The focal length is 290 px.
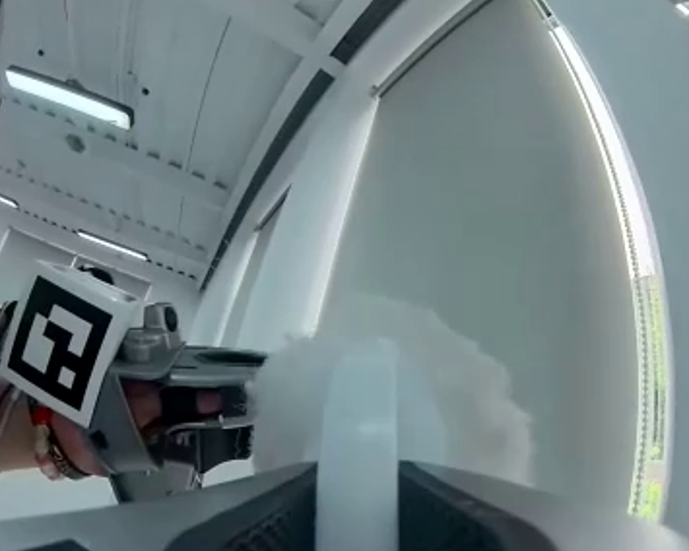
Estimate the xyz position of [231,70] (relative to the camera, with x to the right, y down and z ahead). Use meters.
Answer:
(-0.696, -1.268, 1.609)

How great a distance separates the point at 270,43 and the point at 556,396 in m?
1.960

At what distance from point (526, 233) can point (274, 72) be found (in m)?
1.831

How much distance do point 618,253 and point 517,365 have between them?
0.554 ft

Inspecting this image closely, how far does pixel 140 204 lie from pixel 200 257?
1121 mm

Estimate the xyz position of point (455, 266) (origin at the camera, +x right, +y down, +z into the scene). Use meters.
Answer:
(0.177, -0.016, 0.453)

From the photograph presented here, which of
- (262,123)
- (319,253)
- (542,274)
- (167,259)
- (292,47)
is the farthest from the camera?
(167,259)

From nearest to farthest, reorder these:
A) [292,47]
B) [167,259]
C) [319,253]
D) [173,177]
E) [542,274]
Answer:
1. [542,274]
2. [319,253]
3. [292,47]
4. [173,177]
5. [167,259]

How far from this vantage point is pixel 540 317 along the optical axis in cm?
29.5

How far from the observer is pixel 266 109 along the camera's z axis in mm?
1861

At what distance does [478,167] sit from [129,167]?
292.1 cm

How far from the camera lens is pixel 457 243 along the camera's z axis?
47.1 centimetres

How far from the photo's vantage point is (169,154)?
2.349m

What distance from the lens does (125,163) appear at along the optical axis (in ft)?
7.497

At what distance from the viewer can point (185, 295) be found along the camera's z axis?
455.9 centimetres

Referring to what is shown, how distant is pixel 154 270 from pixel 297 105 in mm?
4105

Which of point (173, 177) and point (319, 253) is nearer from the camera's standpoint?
point (319, 253)

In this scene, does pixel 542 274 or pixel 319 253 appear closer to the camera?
pixel 542 274

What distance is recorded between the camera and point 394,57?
3.664 ft

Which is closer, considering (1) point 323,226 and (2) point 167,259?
(1) point 323,226

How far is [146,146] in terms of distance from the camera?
89.68 inches

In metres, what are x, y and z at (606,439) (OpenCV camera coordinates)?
(0.236, 0.142, 0.182)

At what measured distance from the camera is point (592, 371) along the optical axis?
0.724ft
